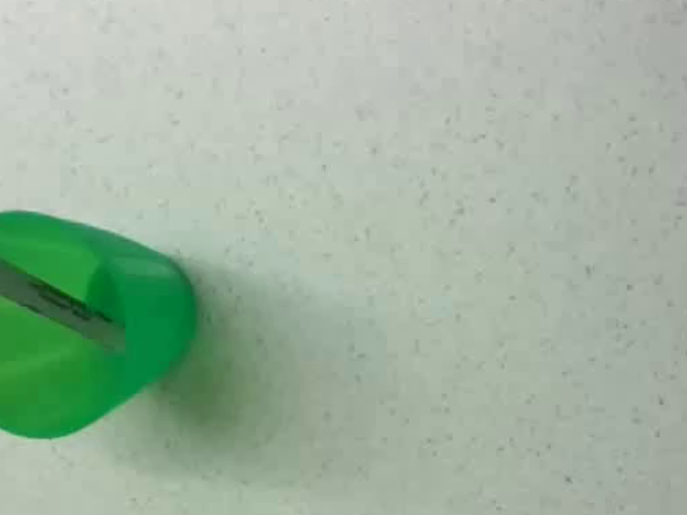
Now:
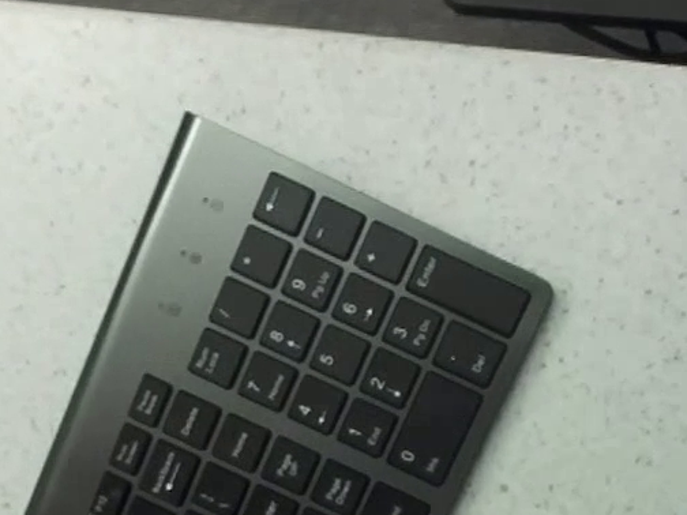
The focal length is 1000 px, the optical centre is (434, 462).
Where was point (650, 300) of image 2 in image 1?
[7, 27]
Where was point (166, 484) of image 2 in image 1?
out of view
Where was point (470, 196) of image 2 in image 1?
out of view
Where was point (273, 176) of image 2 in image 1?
out of view
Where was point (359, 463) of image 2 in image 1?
out of view
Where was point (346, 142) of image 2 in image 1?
out of view
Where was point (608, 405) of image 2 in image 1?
out of view
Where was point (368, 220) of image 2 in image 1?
out of view
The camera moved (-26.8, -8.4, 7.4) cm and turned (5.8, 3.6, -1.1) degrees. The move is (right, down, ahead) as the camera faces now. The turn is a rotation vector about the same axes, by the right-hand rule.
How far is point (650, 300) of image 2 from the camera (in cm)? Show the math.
In image 1: (7, 27)
Lens distortion: small
Corrected for the turn = (7, 27) rotated by (-5.8, -3.6, 1.1) degrees = (-44, 124)
Disparity in x = -44 - 650 = -694 px
Pixels from centre = -44 - 434 = -478 px
Depth = (focal length * move right - pixels from centre * move ahead) / disparity = (1000 * (-26.8) - (-478) * 7.4) / (-694) = (-26800 - (-3537.2)) / (-694) = -23262.8 / (-694) = 33.5 cm
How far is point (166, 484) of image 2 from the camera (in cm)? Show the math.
In image 1: out of view, so can't triangulate
Estimated depth ~ 35.3 cm
